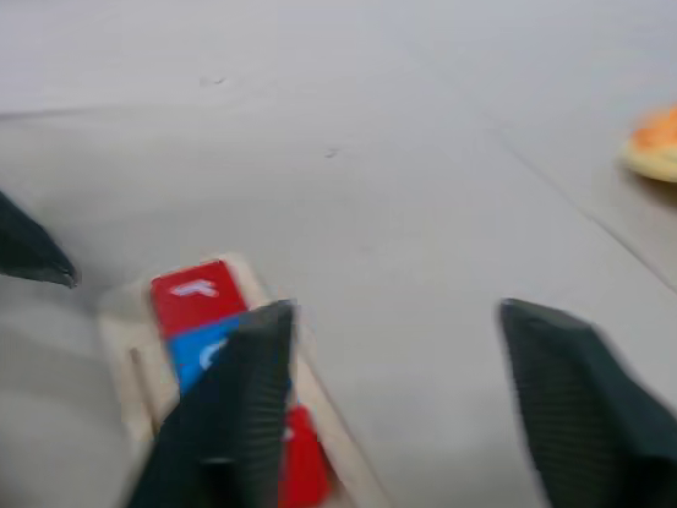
What's the z-distance of the point at (14, 343) from the camera? No need to be exact. Tell me briefly.

The point at (14, 343) lies at roughly 17cm from the camera.

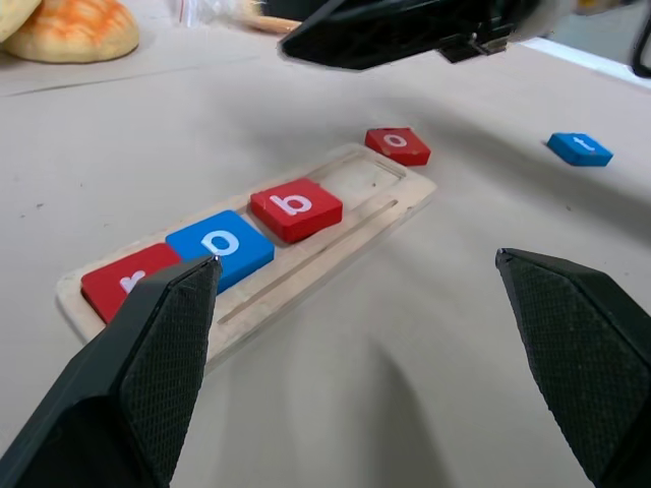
What's the z-distance of the point at (353, 138) from the camera? No need to be exact. Tell me briefly.

The point at (353, 138) lies at roughly 28cm from the camera.

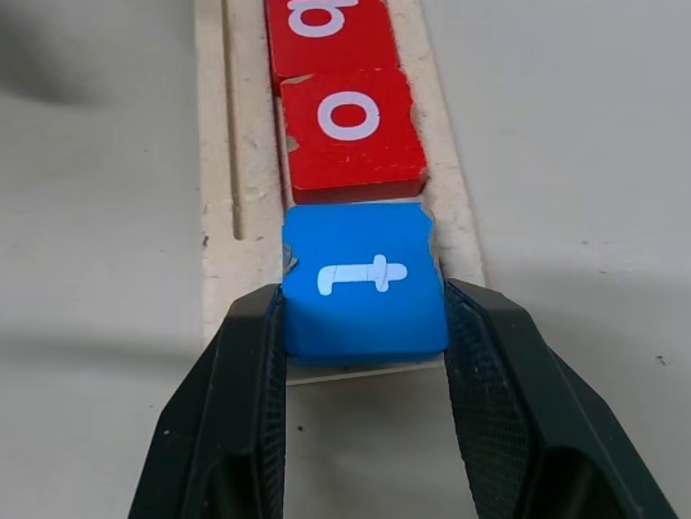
What's the z-distance of the point at (497, 389) from the camera? No need to be exact. Tell me briefly.

The point at (497, 389) lies at roughly 7cm from the camera.

